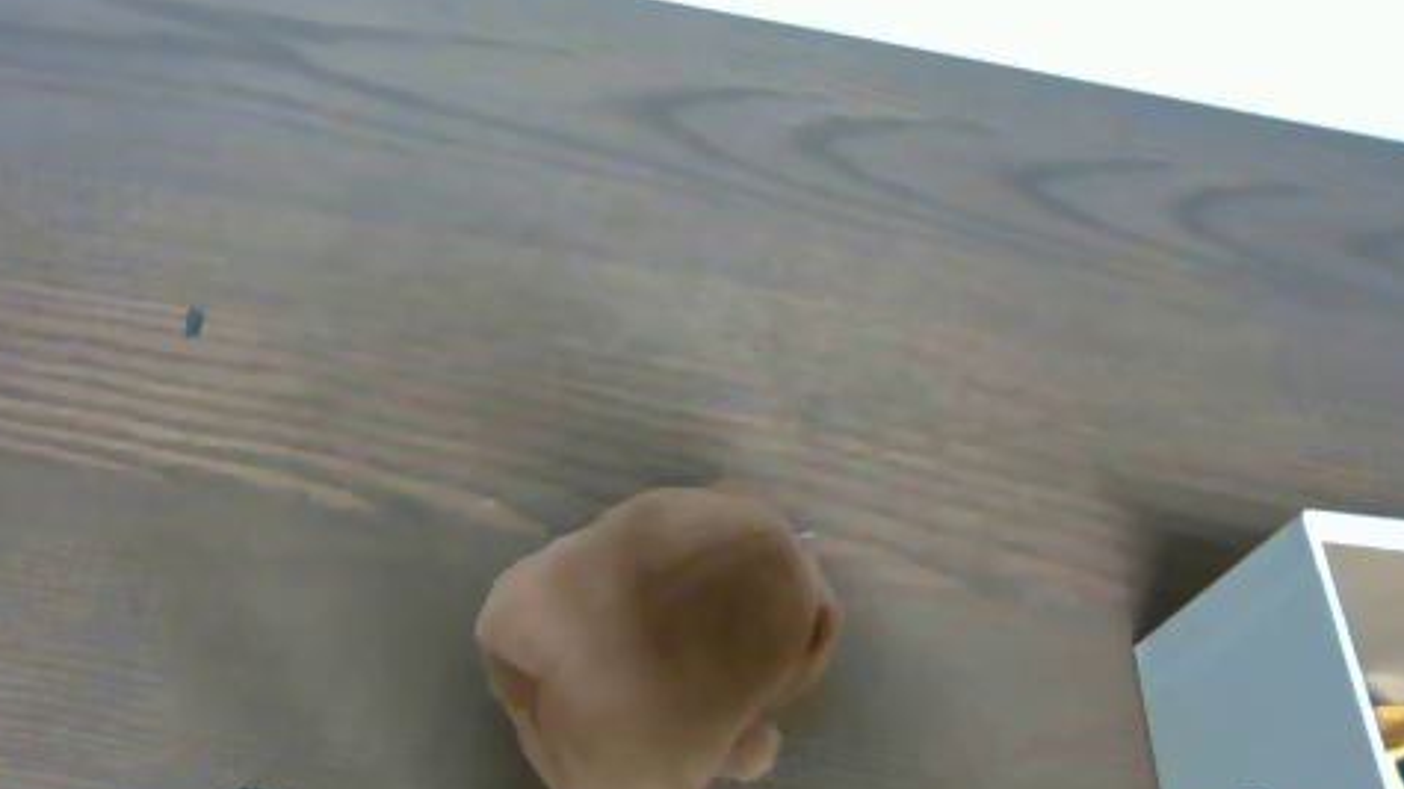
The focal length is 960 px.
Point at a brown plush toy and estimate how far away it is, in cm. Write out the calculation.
Location: (654, 633)
Endpoints: (521, 741), (821, 569)
Size in pixels = √((821 - 521)² + (741 - 569)²) = 346 px
Actual size ≈ 9.9 cm
Depth = focal length × actual size / size in pixels = 960 × 9.9 / 346 = 27.5 cm
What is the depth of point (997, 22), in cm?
51.7
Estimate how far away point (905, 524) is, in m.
0.377
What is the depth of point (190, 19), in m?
0.471
